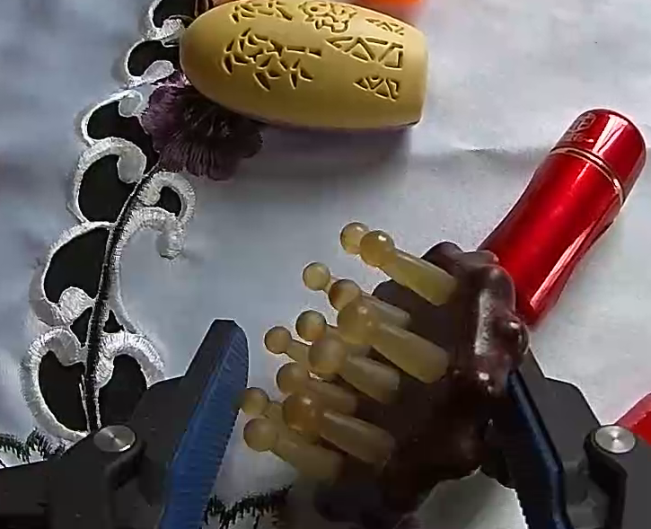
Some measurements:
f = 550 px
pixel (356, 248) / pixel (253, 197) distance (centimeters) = 5.3
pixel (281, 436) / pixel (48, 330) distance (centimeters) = 8.6
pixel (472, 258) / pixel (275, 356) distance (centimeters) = 6.2
